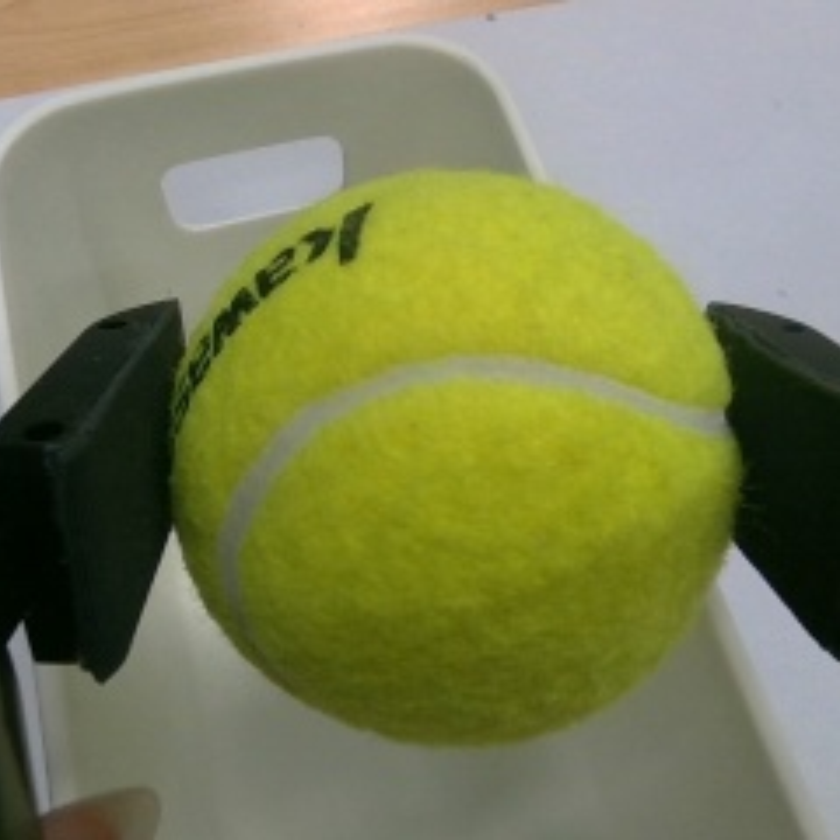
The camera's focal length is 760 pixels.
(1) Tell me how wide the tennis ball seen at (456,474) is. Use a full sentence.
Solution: The physical width of the tennis ball seen at (456,474) comes out to 2.6 inches.
